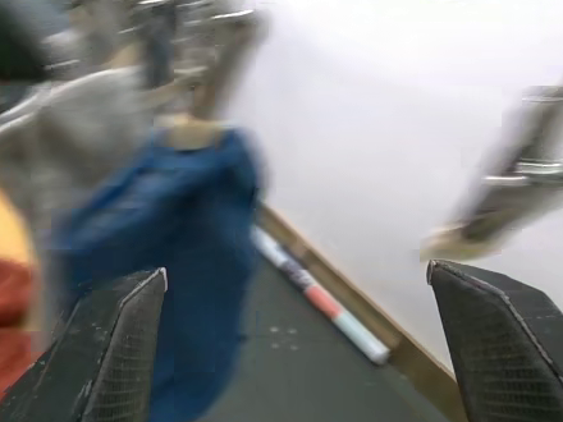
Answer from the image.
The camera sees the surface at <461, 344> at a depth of 0.094 m.
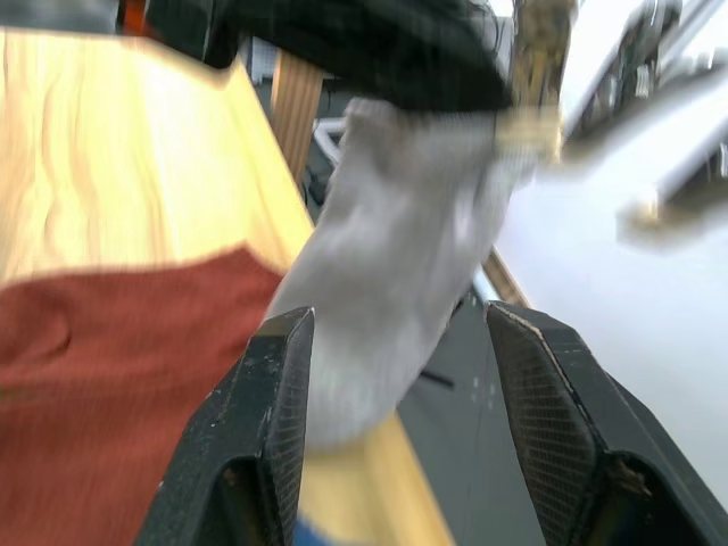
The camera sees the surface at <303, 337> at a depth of 0.088 m.
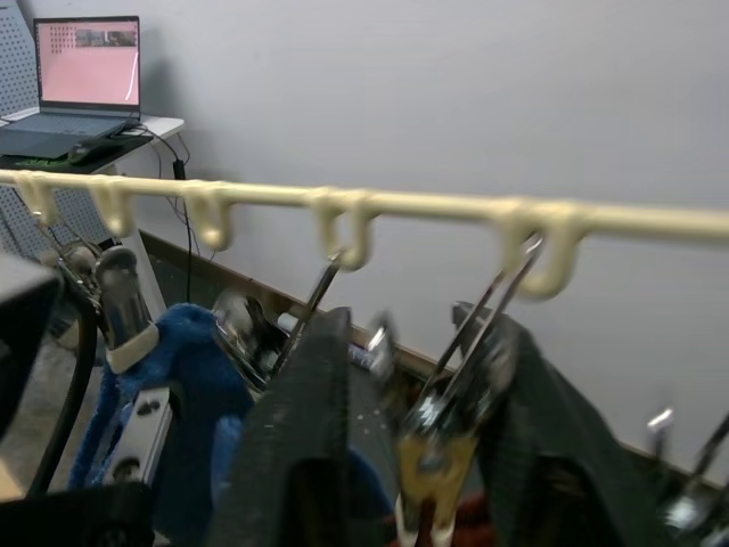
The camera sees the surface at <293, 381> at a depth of 0.071 m.
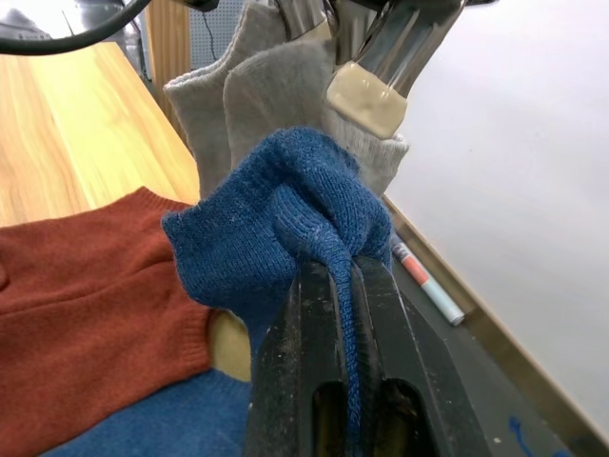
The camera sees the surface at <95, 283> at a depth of 0.263 m.
